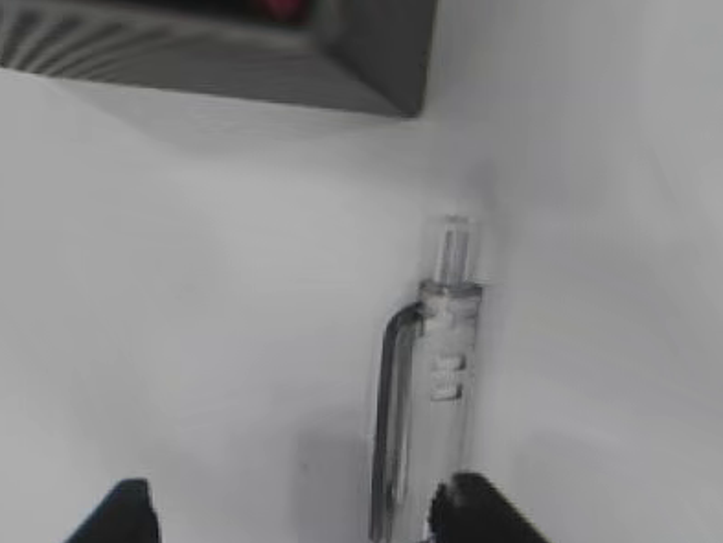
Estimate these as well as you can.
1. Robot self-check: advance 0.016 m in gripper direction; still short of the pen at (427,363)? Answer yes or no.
yes
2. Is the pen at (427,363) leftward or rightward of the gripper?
right
